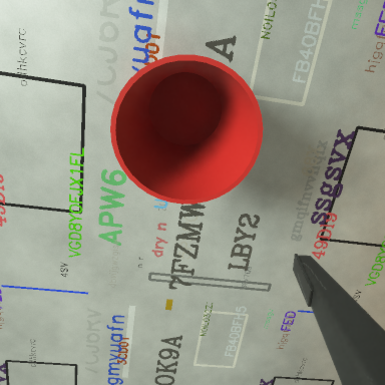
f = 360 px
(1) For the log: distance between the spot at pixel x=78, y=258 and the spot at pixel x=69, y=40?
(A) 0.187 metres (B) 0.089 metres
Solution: A
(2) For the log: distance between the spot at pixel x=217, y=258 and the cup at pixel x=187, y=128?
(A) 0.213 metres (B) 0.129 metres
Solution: B
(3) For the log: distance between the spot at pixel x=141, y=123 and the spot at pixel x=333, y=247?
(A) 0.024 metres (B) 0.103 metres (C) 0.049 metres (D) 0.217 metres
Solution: D
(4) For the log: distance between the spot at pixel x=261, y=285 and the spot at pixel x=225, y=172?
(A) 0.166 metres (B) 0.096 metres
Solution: A
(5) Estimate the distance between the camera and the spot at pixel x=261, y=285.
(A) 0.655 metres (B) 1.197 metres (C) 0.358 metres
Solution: C
